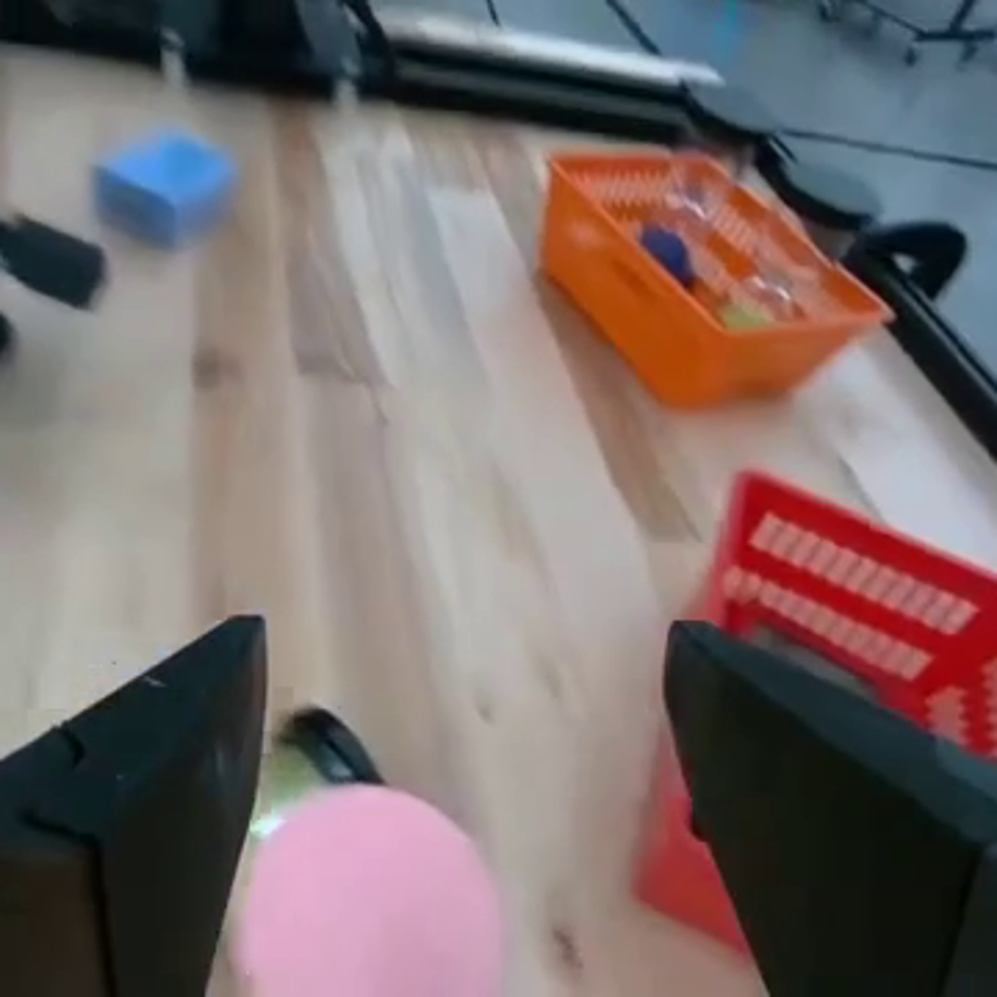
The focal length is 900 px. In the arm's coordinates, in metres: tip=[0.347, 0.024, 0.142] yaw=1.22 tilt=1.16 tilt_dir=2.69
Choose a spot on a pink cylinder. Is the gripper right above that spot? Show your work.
Pink cylinder: at (369, 887)
Where the gripper would land: (375, 858)
Offset right in the picture ≈ -0.001 m
Offset up in the picture ≈ -0.005 m
Picture right, in the arm's axes = (cos(yaw), sin(yaw)) = (cos(1.22), sin(1.22)) = (0.344, 0.939)
Picture up, in the arm's axes = (-sin(yaw), cos(yaw)) = (-0.939, 0.344)
Move = offset right × picture right + offset up × picture up = -0.001 × (0.344, 0.939) + (-0.005) × (-0.939, 0.344) = (0.004, -0.003) m
Goal = tip + move = (0.347, 0.024) + (0.004, -0.003) = (0.351, 0.021) m
Length of the move = √(0.004² + (-0.003)²) = 0.005 m
Lined up (within 0.02 m)? 0.005 < 0.02, so yes
